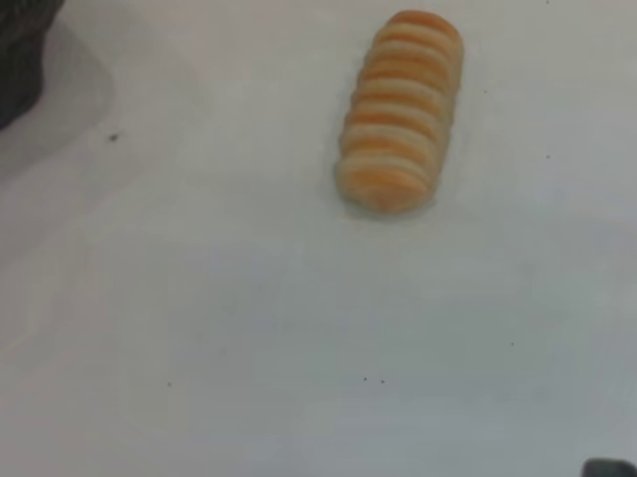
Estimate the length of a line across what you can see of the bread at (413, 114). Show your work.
Real size ≈ 6.3 cm
Opposite edges: (352, 99), (451, 124)
Size in the image = √((451 − 352)² + (124 − 99)²) = 102 px
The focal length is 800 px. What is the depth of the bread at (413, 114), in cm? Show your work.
Depth = focal length × real size / size in the image = 800 × 6.3 / 102 = 49.4 cm
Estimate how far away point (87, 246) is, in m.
0.471
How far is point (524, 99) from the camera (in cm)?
54.4
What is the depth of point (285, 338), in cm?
45.4
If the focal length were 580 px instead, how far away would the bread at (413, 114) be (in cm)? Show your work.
Depth = focal length × real size / size in the image = 580 × 6.3 / 102 = 35.8 cm
